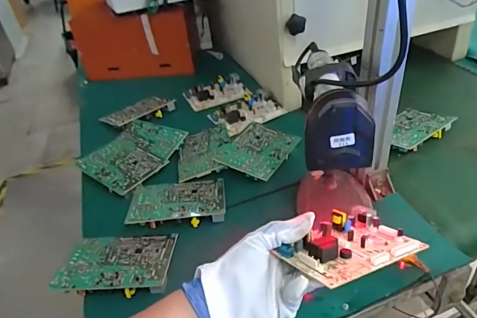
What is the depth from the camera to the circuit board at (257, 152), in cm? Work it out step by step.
Opposite edges: (214, 158), (300, 137)
Actual span across the view ≈ 15.3 cm
Span in pixels = √((300 − 214)² + (158 − 137)²) = 89 px
Focal length ≈ 380 px
Distance from the camera = focal length × actual span / span in pixels = 380 × 15.3 / 89 = 65.3 cm
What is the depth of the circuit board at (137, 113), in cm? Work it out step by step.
Opposite edges: (104, 123), (174, 99)
Actual span across the view ≈ 15.8 cm
Span in pixels = √((174 − 104)² + (123 − 99)²) = 74 px
Distance from the camera = focal length × actual span / span in pixels = 380 × 15.8 / 74 = 81.1 cm
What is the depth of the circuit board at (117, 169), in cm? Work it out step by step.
Opposite edges: (77, 164), (168, 161)
Actual span across the view ≈ 15.6 cm
Span in pixels = √((168 − 77)² + (164 − 161)²) = 91 px
Distance from the camera = focal length × actual span / span in pixels = 380 × 15.6 / 91 = 65.1 cm
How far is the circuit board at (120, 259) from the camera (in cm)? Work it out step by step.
Opposite edges: (55, 273), (167, 272)
Actual span across the view ≈ 14.7 cm
Span in pixels = √((167 − 55)² + (273 − 272)²) = 112 px
Distance from the camera = focal length × actual span / span in pixels = 380 × 14.7 / 112 = 49.9 cm
